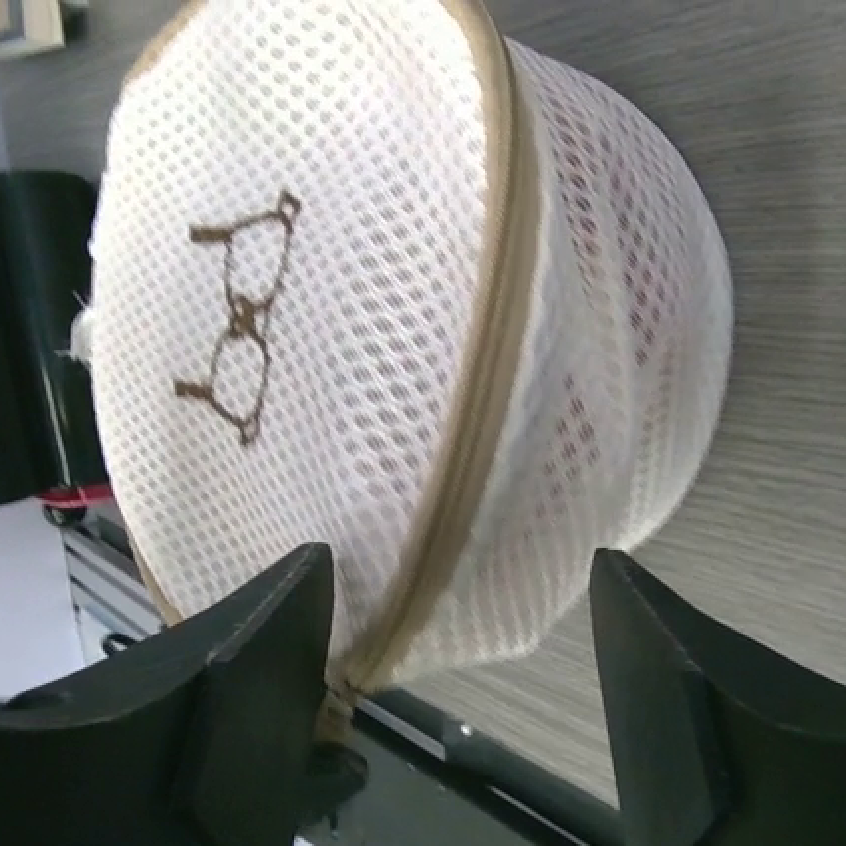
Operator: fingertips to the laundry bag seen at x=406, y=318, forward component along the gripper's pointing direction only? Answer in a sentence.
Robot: The remaining forward travel before the fingers are even with the laundry bag seen at x=406, y=318 is 3.1 cm.
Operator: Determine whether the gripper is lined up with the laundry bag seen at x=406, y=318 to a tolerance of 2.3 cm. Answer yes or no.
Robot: no
